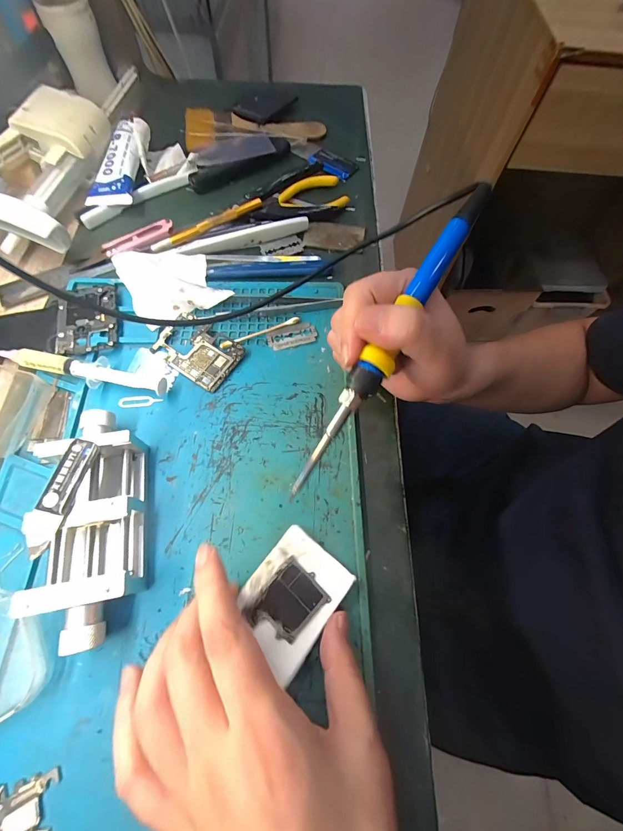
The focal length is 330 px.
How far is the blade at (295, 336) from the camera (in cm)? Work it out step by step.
Edges: (267, 344), (316, 330)
Real size across the line of sight ≈ 4.4 cm
Apparent size = √((316 − 267)² + (344 − 330)²) = 51 px
Depth = focal length × real size / apparent size = 330 × 4.4 / 51 = 28.5 cm
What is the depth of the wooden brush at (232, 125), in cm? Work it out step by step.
Edges: (184, 130), (326, 130)
Real size across the line of sight ≈ 17.0 cm
Apparent size = 326 − 184 = 142 px
Depth = focal length × real size / apparent size = 330 × 17.0 / 142 = 39.5 cm
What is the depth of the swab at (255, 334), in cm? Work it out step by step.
Edges: (220, 347), (299, 318)
Real size across the line of sight ≈ 7.2 cm
Apparent size = √((299 − 220)² + (347 − 318)²) = 84 px
Depth = focal length × real size / apparent size = 330 × 7.2 / 84 = 28.3 cm
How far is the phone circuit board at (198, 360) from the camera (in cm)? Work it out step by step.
Edges: (161, 330), (228, 375)
Real size across the line of sight ≈ 6.6 cm
Apparent size = √((228 − 161)² + (375 − 330)²) = 81 px
Depth = focal length × real size / apparent size = 330 × 6.6 / 81 = 26.9 cm
